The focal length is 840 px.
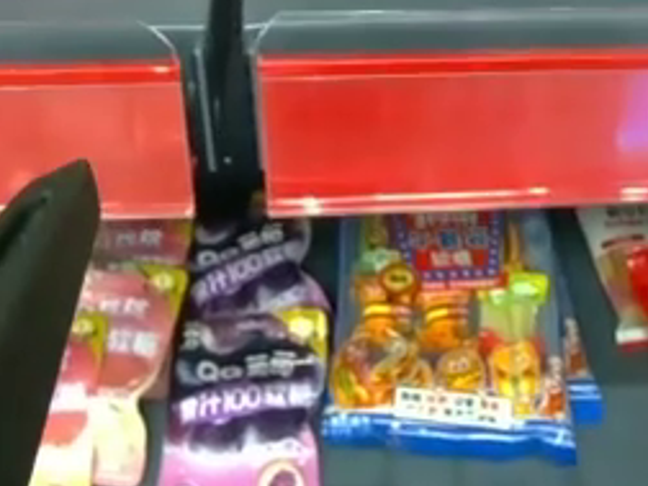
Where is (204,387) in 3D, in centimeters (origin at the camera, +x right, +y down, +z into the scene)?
(-8.0, 9.5, 56.4)

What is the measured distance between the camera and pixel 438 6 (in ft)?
0.656

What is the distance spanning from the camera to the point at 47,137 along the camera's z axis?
0.204m

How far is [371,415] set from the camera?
20.53 inches

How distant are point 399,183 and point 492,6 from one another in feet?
0.156

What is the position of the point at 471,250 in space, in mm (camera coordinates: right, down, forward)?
(100, 6, 580)

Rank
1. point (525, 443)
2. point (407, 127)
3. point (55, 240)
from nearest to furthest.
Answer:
point (55, 240) < point (407, 127) < point (525, 443)

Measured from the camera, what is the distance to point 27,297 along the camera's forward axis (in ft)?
0.338

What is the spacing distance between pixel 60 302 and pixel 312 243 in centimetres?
50.1

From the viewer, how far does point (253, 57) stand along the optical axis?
0.197 m

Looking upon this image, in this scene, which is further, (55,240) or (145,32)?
(145,32)

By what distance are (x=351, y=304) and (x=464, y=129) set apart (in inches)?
14.46

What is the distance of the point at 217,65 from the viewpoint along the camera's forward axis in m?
0.205

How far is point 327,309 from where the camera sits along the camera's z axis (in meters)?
0.577

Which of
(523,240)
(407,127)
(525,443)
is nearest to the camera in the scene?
(407,127)

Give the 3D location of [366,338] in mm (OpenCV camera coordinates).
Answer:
(26, 62, 548)

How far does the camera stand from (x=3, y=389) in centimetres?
9.6

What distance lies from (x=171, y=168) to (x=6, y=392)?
115 mm

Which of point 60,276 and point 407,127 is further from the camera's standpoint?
point 407,127

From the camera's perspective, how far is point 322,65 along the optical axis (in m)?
0.195

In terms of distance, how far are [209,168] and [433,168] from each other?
5.5cm

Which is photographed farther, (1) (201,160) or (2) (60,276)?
(1) (201,160)

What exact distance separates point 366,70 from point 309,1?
0.080ft
